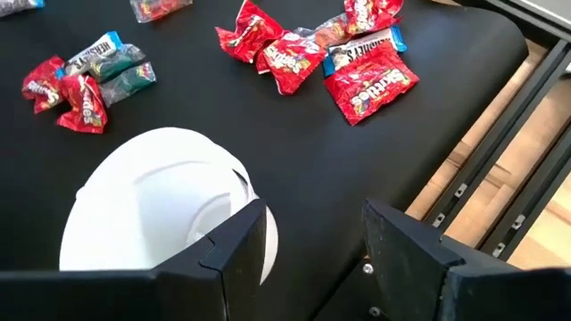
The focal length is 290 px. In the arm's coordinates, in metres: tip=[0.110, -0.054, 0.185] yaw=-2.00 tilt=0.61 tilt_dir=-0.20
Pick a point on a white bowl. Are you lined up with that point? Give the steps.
White bowl: pixel (153, 196)
Where the gripper would land, going straight down: (331, 220)
Error right in the picture ≈ -0.160 m
Error up in the picture ≈ 0.021 m
Picture right, in the arm's axes = (cos(yaw), sin(yaw)) = (cos(-2.00), sin(-2.00)) = (-0.416, -0.909)
Picture up, in the arm's axes = (-sin(yaw), cos(yaw)) = (0.909, -0.416)
Move = error right × picture right + error up × picture up = -0.160 × (-0.416, -0.909) + 0.021 × (0.909, -0.416) = (0.086, 0.137) m
Goal = tip + move = (0.110, -0.054) + (0.086, 0.137) = (0.196, 0.083) m
Length of the move = √(0.086² + 0.137²) = 0.162 m
Lined up (within 0.02 m)? 0.162 ≥ 0.02, so no
